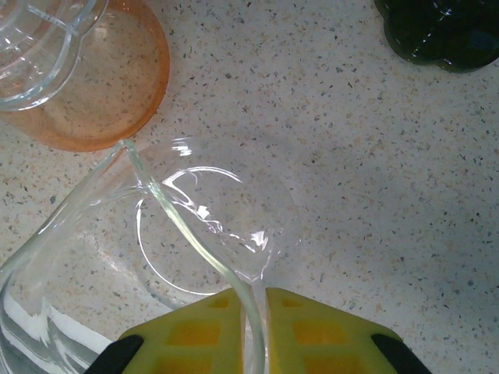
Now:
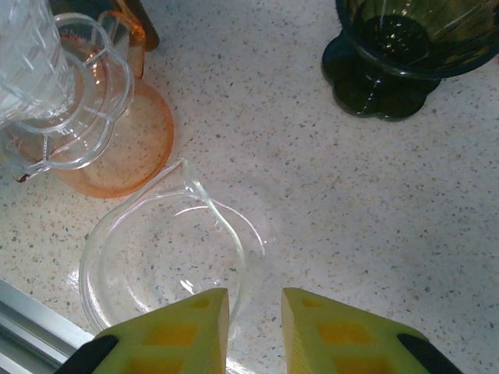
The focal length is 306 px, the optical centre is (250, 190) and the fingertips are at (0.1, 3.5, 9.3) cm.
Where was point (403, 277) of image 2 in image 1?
[444, 268]
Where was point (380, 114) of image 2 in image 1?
[441, 61]
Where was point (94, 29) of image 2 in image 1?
out of view
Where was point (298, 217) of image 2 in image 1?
[325, 189]
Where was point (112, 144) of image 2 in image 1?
[84, 77]
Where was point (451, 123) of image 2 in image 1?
out of view
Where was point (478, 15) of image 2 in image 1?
out of view
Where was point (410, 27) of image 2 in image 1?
out of view
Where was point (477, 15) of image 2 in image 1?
out of view
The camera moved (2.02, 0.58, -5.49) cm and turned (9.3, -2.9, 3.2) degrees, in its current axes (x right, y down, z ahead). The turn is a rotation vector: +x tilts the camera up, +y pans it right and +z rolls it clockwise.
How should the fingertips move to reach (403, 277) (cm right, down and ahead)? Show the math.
Same point in image 1: (444, 268)
Lens distortion: small
With the camera's turn undone = (444, 268) rotated by (-9.3, 2.9, -3.2) degrees = (484, 315)
Shift in x = 484 - 403 = 81 px
Pixels from centre = 484 - 250 = 234 px
Depth = (focal length * move right - pixels from centre * move ahead) / shift = (306 * 2.02 - 234 * (-5.49)) / 81 = (618.12 - (-1284.66)) / 81 = 1902.78 / 81 = 23.5 cm
Right of the camera: about 11.9 cm
Down from the camera: about 6.8 cm
From the fingertips = (right, down, depth) - fingertips = (11.9, 6.8, 23.5) - (0.1, 3.5, 9.3) = (11.8, 3.3, 14.2) cm
Is that point where the fingertips would close? no
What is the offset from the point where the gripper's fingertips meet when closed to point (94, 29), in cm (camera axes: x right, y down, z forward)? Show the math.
Same point in image 1: out of view, so can't triangulate
Depth: about 17.7 cm
Right of the camera = (x - centre x) * depth / focal length = (94 - 250) * 17.7 / 306 = -9.0 cm
Down from the camera = (y - centre y) * depth / focal length = (29 - 190) * 17.7 / 306 = -9.3 cm
From the fingertips = (right, down, depth) - fingertips = (-9.0, -9.3, 17.7) - (0.1, 3.5, 9.3) = (-9.1, -12.8, 8.4) cm
Is that point where the fingertips would close? no
